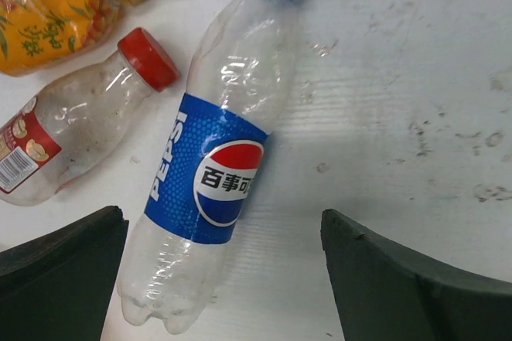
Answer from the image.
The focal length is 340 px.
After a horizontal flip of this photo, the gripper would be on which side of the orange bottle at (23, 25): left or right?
left
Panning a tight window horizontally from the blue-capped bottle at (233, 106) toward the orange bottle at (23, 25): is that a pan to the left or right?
left
